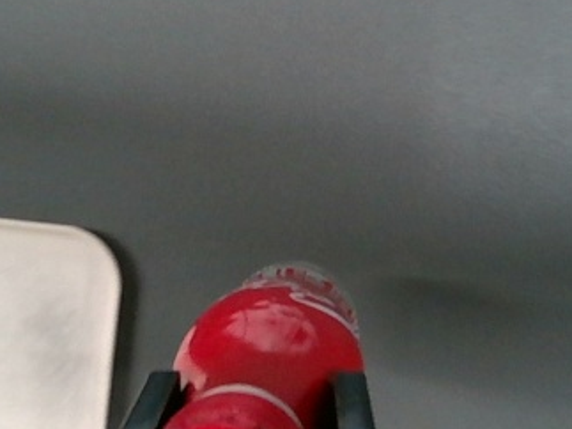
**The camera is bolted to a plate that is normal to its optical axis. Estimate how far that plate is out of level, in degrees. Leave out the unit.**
3

